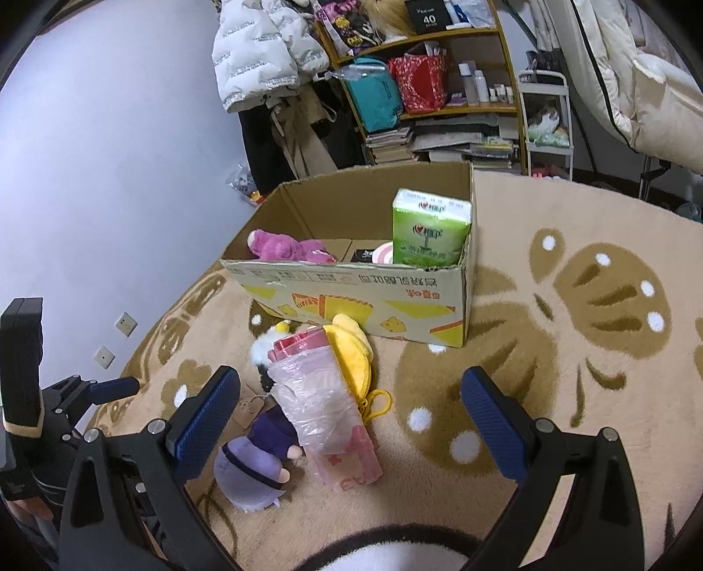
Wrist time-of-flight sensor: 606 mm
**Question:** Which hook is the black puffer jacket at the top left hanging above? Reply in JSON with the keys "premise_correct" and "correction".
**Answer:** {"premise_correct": false, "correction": "The puffer jacket at the top left is white, not black, and no hook can be made out."}

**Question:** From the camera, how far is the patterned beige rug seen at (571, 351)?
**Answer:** Maybe 17.7 centimeters.

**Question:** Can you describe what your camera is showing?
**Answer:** My gripper is over a patterned rug with an open cardboard box and a small pile of plush toys and a plastic-wrapped item, with a cluttered shelf and hanging clothes behind.

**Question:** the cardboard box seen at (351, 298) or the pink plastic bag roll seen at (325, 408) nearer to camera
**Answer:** The pink plastic bag roll is closer.

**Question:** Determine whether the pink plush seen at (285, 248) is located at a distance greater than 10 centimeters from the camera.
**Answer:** Yep.

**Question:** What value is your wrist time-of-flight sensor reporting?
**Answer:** 606 mm

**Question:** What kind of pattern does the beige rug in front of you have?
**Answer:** Brown flower-like shapes with white spots

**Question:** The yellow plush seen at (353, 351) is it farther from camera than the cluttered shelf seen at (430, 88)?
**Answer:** Nope.

